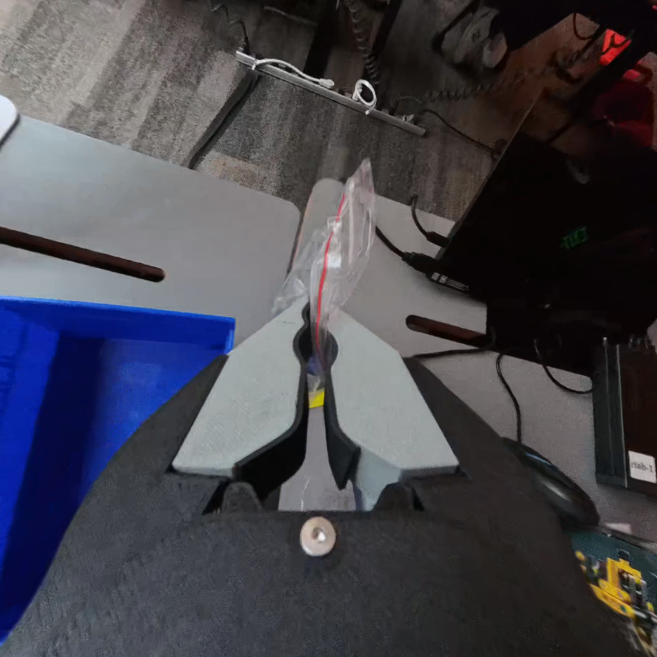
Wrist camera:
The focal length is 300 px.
The camera is separated from point (x=535, y=465) by 32.9 centimetres.
The camera is separated from point (x=262, y=118) by 127.7 centimetres.
The camera is separated from point (x=507, y=481) by 6.4 centimetres.
The camera is separated from point (x=391, y=49) by 156.7 centimetres.
The camera is separated from point (x=411, y=460) by 6.7 centimetres.
The camera is separated from point (x=387, y=53) by 155.2 centimetres.
